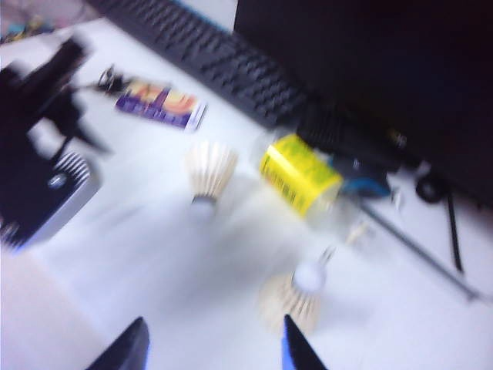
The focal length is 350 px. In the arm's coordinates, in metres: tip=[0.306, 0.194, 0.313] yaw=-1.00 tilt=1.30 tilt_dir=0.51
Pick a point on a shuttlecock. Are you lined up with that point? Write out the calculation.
Shuttlecock: at (209, 161)
Spot straight below the gripper: below the picture
Error right in the picture ≈ -0.004 m
Error up in the picture ≈ 0.242 m
Picture right, in the arm's axes = (cos(yaw), sin(yaw)) = (cos(-1.00), sin(-1.00)) = (0.540, -0.841)
Picture up, in the arm's axes = (-sin(yaw), cos(yaw)) = (0.841, 0.540)
Move = error right × picture right + error up × picture up = -0.004 × (0.540, -0.841) + 0.242 × (0.841, 0.540) = (0.201, 0.134) m
New position = tip + move = (0.306, 0.194) + (0.201, 0.134) = (0.507, 0.328) m
Distance to move = √(0.201² + 0.134²) = 0.242 m
Lined up (within 0.02 m)? 0.242 ≥ 0.02, so no
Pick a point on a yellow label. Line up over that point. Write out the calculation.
Yellow label: at (291, 167)
Spot straight below the gripper: below the picture
Error right in the picture ≈ 0.088 m
Error up in the picture ≈ 0.244 m
Picture right, in the arm's axes = (cos(yaw), sin(yaw)) = (cos(-1.00), sin(-1.00)) = (0.540, -0.841)
Picture up, in the arm's axes = (-sin(yaw), cos(yaw)) = (0.841, 0.540)
Move = error right × picture right + error up × picture up = 0.088 × (0.540, -0.841) + 0.244 × (0.841, 0.540) = (0.253, 0.058) m
New position = tip + move = (0.306, 0.194) + (0.253, 0.058) = (0.559, 0.252) m
Distance to move = √(0.253² + 0.058²) = 0.260 m
Already lined up (within 0.02 m)? 0.260 ≥ 0.02, so no
